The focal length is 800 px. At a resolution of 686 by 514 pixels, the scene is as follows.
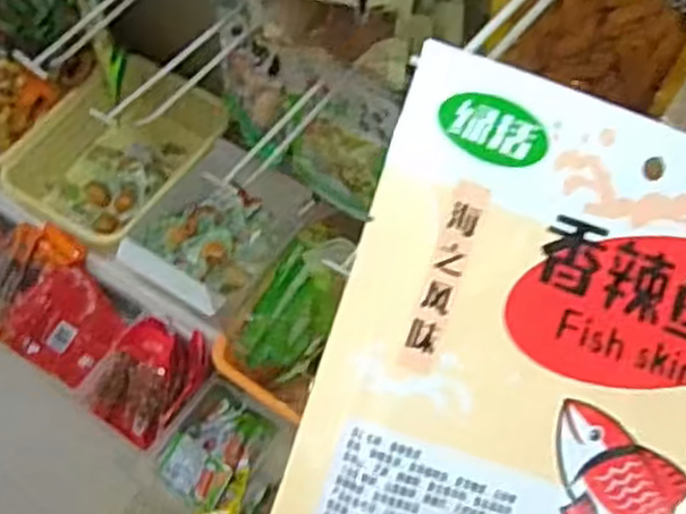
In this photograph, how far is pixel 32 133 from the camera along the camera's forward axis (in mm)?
1485

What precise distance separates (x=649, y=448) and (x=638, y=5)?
0.469m

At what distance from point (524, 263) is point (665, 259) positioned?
0.051 meters

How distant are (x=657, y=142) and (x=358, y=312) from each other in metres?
0.116

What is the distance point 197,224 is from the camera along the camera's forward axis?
1.435 metres

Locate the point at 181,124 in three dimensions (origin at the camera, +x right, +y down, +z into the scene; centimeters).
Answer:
(-29.0, -23.4, 150.0)

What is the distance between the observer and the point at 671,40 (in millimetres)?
646

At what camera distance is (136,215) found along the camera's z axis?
1.400 metres

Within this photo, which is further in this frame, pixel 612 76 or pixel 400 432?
pixel 612 76

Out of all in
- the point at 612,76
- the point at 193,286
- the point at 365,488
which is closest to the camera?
the point at 365,488

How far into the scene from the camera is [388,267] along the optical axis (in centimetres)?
26.4

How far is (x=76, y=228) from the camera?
137.1 centimetres

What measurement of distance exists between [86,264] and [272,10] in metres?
0.768

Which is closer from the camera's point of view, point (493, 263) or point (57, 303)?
point (493, 263)

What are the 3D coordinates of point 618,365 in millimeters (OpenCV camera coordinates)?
(95, 38, 269)

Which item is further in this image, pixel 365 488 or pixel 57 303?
pixel 57 303

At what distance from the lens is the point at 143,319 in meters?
1.358

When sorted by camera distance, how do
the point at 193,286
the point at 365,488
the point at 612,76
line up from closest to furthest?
the point at 365,488, the point at 612,76, the point at 193,286

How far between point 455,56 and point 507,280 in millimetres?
76

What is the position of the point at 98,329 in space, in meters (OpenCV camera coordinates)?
(-0.427, 0.131, 1.405)

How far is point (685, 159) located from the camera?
10.86 inches

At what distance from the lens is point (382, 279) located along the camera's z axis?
0.865 ft

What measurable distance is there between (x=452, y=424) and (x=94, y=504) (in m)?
1.319
